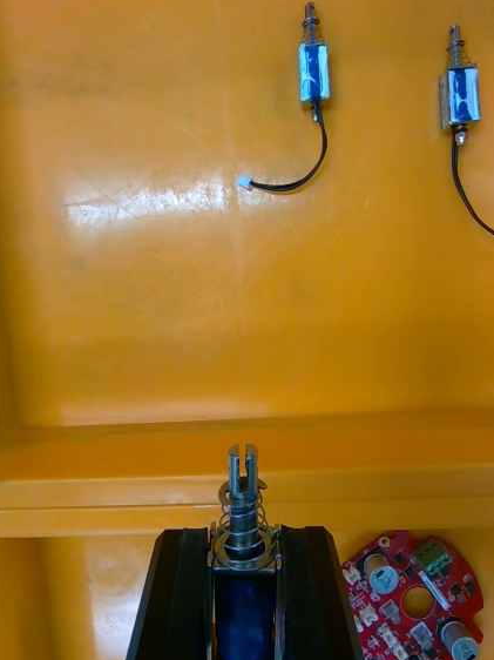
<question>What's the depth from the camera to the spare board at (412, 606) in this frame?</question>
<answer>0.277 m.</answer>
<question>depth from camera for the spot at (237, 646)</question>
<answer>0.095 m.</answer>
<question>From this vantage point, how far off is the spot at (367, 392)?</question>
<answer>0.268 m.</answer>
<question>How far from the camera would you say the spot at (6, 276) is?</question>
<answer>0.281 m.</answer>
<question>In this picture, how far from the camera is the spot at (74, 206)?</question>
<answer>0.271 m.</answer>
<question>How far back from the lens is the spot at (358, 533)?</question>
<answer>0.280 m.</answer>
